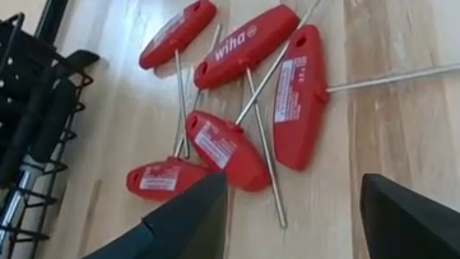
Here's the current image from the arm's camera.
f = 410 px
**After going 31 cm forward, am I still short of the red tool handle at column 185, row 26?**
no

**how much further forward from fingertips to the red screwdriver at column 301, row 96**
9.4 cm

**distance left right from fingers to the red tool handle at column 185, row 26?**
6.4 cm to the left

